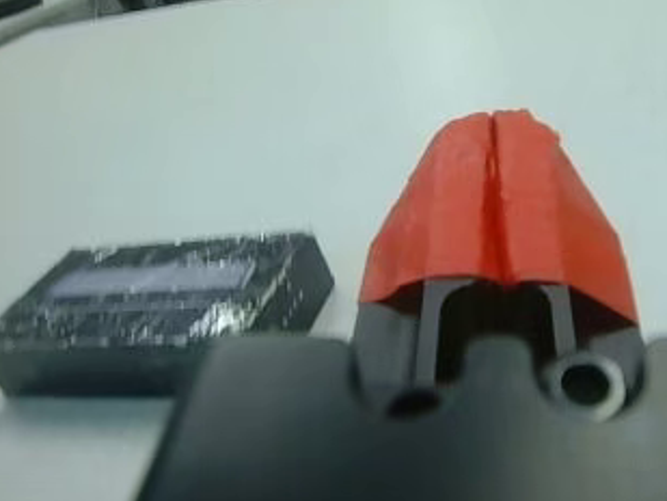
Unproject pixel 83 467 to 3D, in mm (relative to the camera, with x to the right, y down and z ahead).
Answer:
(-71, 63, 219)

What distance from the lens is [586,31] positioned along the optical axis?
378mm

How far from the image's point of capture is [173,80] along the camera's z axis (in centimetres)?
56.3

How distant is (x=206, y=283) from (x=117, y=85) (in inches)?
16.73

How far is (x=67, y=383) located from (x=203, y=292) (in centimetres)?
5.5

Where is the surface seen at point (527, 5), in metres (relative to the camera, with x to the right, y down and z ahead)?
(0.143, -0.186, 0.457)

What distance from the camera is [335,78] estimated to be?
1.467 ft

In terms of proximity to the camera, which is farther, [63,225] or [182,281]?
[63,225]

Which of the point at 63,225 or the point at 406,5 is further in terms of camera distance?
the point at 406,5

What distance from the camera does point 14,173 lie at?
0.479 meters

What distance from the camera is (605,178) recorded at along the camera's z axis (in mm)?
242

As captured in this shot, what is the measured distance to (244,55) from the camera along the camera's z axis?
569mm

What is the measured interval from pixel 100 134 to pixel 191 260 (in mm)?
281

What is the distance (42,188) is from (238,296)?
26.1 centimetres

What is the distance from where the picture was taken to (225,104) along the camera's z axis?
47.0cm

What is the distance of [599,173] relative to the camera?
247 mm

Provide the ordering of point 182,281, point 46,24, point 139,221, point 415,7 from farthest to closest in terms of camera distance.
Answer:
point 46,24 → point 415,7 → point 139,221 → point 182,281

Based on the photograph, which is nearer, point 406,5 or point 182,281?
point 182,281

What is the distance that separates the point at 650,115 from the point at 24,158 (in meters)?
0.421

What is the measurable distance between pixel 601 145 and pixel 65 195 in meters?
0.307

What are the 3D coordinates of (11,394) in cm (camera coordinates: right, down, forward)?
(-10.8, 4.9, 26.2)

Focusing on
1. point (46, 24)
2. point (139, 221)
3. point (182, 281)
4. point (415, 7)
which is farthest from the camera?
point (46, 24)

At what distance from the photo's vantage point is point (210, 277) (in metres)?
0.239
